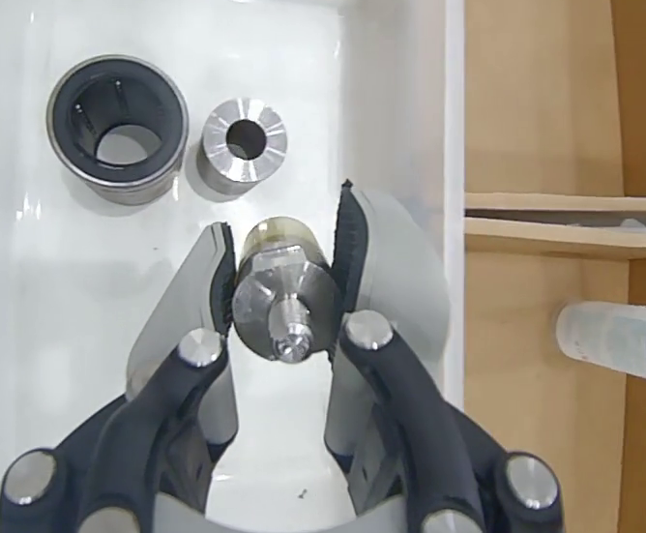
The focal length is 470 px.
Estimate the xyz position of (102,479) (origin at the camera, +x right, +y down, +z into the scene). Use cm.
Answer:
(-3.2, 3.0, 6.6)

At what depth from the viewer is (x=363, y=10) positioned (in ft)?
0.826

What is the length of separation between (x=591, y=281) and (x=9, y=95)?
1.210 feet

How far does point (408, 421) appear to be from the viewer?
0.077 m

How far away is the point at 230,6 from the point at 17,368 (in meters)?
0.220

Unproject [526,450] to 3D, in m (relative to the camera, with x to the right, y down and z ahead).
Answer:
(0.130, 0.119, 0.310)

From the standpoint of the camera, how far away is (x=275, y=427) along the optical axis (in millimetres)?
263

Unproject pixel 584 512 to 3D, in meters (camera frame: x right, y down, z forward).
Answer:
(0.178, 0.168, 0.327)

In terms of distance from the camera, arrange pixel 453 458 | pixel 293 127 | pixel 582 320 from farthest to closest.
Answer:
1. pixel 582 320
2. pixel 293 127
3. pixel 453 458

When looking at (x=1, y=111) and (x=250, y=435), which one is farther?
(x=250, y=435)

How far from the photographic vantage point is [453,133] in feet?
0.591

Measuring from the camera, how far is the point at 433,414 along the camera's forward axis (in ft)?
0.254

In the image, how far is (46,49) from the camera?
21.7cm

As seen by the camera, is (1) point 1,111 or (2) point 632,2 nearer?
(1) point 1,111

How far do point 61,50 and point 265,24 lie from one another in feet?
0.358

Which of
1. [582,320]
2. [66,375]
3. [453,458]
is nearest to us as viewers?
[453,458]

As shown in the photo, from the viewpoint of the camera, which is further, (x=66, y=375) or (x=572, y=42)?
(x=572, y=42)

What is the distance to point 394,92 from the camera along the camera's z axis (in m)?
0.220

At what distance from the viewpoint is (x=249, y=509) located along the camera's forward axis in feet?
0.854

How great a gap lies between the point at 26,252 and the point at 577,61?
1.204ft

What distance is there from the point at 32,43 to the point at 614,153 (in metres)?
0.374

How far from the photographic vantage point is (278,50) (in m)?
0.254

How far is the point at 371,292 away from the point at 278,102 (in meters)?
0.186
